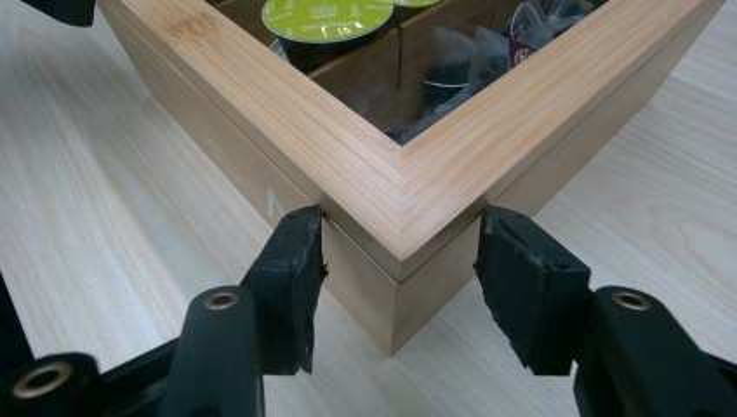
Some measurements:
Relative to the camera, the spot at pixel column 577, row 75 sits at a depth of 0.101 metres.
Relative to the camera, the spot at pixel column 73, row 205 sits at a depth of 0.201 metres.
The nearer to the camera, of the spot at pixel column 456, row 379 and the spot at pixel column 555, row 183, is the spot at pixel column 456, row 379.
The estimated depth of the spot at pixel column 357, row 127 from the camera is 0.089 metres.
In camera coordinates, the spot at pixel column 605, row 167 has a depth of 0.206 metres.
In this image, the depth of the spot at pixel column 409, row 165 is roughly 0.084 metres.
